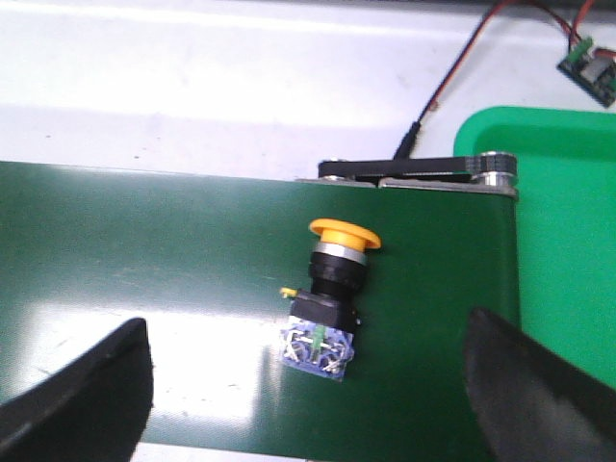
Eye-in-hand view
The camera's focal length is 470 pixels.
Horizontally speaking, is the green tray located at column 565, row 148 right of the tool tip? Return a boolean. true
